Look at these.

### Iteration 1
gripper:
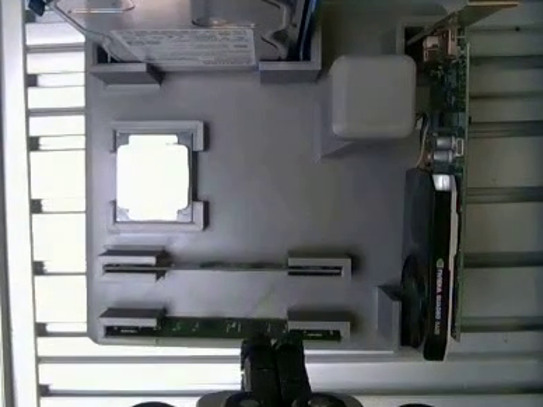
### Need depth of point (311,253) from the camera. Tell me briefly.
Close to 32.8 centimetres.

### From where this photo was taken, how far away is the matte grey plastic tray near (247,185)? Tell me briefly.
Around 32.7 centimetres.

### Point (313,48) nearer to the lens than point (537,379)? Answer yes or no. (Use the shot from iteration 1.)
Yes

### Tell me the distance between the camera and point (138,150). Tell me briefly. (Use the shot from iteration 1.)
Roughly 31.4 centimetres.


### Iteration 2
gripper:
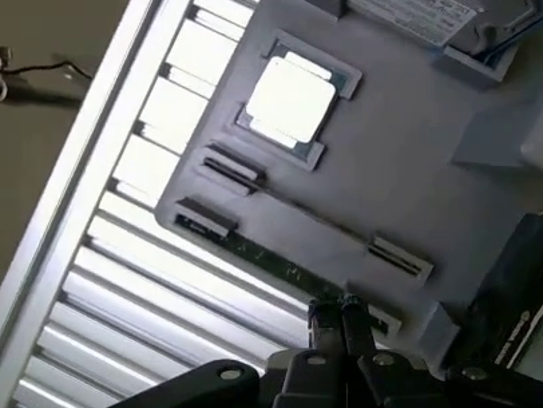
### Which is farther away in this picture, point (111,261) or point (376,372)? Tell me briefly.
Farther: point (111,261)

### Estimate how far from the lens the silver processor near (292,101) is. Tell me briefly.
Looks like 29.4 centimetres.

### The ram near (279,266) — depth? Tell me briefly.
The depth is 30.3 centimetres.


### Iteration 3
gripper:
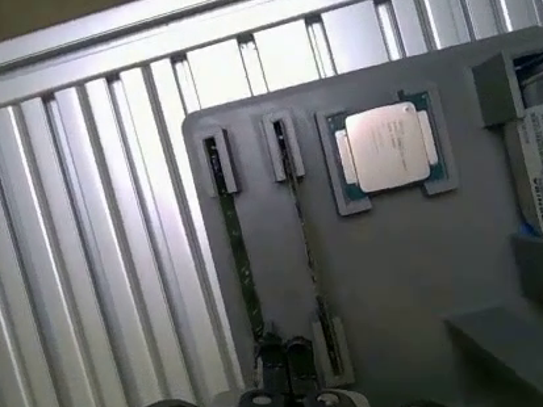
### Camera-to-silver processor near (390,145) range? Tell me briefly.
Maybe 27.1 centimetres.


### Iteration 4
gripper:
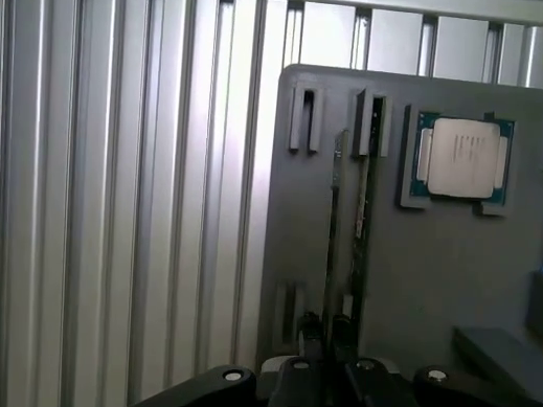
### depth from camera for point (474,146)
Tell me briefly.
It's roughly 21.7 centimetres from the lens.

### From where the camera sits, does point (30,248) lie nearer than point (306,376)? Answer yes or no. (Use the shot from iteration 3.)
No

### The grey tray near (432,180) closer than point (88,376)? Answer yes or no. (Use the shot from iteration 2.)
Yes

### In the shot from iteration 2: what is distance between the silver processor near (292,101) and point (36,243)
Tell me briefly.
Roughly 18.6 centimetres in a straight line.

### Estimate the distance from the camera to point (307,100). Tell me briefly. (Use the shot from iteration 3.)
It's roughly 28.5 centimetres from the lens.

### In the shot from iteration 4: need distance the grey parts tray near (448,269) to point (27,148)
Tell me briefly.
They're about 25.3 centimetres apart.

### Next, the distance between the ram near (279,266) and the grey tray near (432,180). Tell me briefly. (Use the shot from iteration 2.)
They're about 10.2 centimetres apart.

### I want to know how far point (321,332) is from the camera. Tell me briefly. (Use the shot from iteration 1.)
31.3 centimetres.

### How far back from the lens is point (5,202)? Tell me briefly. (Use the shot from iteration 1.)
I'd estimate 34.2 centimetres.

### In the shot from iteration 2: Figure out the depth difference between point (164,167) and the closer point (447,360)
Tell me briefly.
5.4 centimetres behind.

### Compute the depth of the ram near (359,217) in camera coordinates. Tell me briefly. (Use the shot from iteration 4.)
22.7 centimetres.

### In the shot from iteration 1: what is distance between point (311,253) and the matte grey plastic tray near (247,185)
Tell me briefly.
Looks like 5.5 centimetres.

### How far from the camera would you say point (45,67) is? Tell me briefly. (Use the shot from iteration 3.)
Its depth is about 29.4 centimetres.

